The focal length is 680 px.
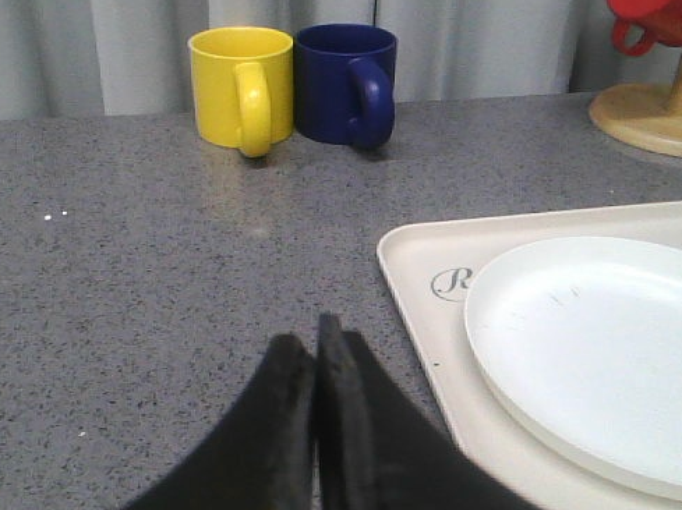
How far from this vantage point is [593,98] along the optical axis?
2.241 ft

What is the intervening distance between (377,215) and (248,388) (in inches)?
15.61

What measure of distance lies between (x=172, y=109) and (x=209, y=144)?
0.09 meters

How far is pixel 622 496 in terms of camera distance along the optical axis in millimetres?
304

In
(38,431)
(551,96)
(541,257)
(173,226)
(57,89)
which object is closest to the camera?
(38,431)

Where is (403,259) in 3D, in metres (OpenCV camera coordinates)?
(0.040, 0.003, 0.443)

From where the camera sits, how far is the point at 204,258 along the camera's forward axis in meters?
0.44

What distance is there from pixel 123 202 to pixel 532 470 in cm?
33.5

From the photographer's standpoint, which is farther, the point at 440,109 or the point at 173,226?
the point at 440,109

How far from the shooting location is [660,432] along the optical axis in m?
0.33

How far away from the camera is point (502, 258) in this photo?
41.5 centimetres

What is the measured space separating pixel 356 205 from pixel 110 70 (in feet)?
0.92

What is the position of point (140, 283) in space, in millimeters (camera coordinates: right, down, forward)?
(-123, 18, 418)

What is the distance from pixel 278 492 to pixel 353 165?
19.49 inches

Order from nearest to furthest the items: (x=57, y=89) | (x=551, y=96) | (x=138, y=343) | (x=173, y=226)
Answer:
(x=138, y=343) → (x=173, y=226) → (x=57, y=89) → (x=551, y=96)

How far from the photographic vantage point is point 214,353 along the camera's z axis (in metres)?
0.37

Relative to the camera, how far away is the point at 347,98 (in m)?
0.56

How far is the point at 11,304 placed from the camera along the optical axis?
0.40 metres

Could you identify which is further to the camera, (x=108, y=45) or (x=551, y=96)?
(x=551, y=96)

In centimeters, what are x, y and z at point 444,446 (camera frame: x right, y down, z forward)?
(1.2, 2.2, 8.2)

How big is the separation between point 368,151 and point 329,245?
0.15m

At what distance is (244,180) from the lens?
53.0 cm
